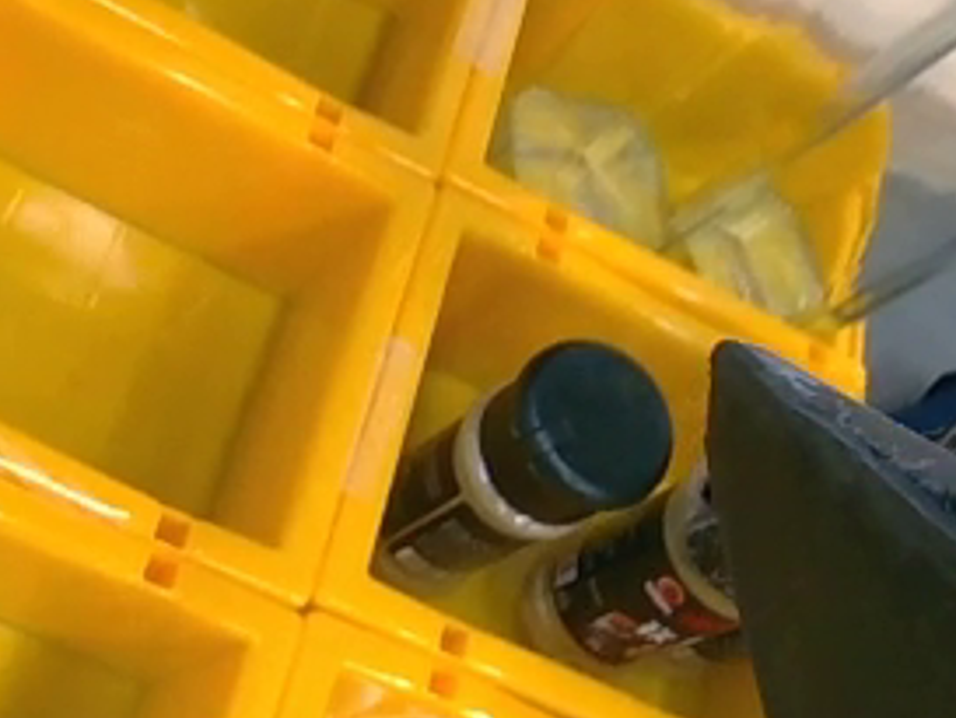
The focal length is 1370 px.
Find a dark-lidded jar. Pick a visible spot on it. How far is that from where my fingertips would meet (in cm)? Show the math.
Where the fingertips would meet: at (303, 382), depth ≈ 14.9 cm
Dark-lidded jar: at (569, 446), depth ≈ 31.0 cm
Ahead = object depth − fingertip depth = 31.0 − 14.9 = 16.1 cm
Right of the fingertips ≈ 6.1 cm
Down from the fingertips ≈ 3.5 cm
Total distance = √(ahead² + right² + down²) = √(16.1² + 6.1² + 3.5²) = 17.6 cm
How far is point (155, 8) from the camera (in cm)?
35.5
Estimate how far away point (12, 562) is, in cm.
30.0
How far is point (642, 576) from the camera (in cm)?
33.5
